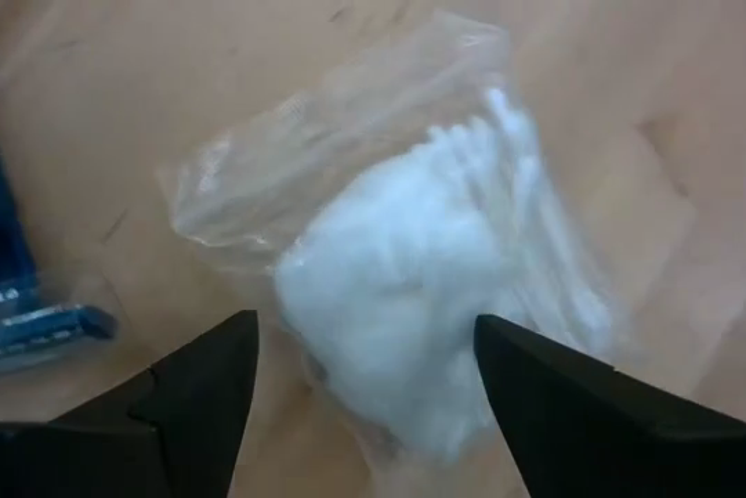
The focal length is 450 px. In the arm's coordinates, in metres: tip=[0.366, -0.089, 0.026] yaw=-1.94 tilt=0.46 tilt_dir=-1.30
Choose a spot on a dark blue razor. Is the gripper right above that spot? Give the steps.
Dark blue razor: pixel (29, 327)
Spot straight below the gripper: (365, 330)
Offset right in the picture ≈ -0.072 m
Offset up in the picture ≈ 0.006 m
Picture right, in the arm's axes = (cos(yaw), sin(yaw)) = (cos(-1.94), sin(-1.94)) = (-0.361, -0.933)
Picture up, in the arm's axes = (-sin(yaw), cos(yaw)) = (0.933, -0.361)
Move = offset right × picture right + offset up × picture up = -0.072 × (-0.361, -0.933) + 0.006 × (0.933, -0.361) = (0.032, 0.065) m
New position = tip + move = (0.366, -0.089) + (0.032, 0.065) = (0.398, -0.024) m
Distance to move = √(0.032² + 0.065²) = 0.072 m
Lined up (within 0.02 m)? 0.072 ≥ 0.02, so no
